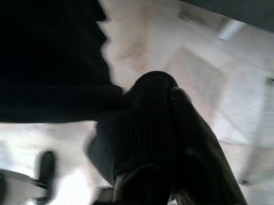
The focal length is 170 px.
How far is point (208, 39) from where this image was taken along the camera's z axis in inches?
29.78

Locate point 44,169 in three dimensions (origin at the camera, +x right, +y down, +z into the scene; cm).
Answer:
(-31.9, 23.8, 59.1)

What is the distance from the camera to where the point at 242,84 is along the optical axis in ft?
2.377

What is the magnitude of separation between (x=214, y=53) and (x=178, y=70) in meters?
0.181

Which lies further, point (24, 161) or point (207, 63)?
point (207, 63)

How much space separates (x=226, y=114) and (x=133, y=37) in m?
0.507

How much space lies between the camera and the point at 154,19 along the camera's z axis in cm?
78.3

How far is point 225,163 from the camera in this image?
67 mm

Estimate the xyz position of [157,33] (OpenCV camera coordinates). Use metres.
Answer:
(0.092, -0.300, 0.772)

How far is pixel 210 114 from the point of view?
2.183ft

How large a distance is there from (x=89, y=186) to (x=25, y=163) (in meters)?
0.241

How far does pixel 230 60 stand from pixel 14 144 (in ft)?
2.993

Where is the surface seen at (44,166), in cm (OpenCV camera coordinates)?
(-31.8, 22.9, 59.3)

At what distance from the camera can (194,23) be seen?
0.773 m

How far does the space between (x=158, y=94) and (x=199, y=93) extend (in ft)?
2.160

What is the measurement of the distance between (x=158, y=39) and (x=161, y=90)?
751 millimetres

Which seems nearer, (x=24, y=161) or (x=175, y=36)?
(x=24, y=161)

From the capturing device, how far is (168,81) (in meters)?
0.076

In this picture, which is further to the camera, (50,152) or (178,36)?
(178,36)

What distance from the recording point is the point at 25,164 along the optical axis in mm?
611

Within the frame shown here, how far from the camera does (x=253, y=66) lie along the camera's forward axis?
0.748 meters
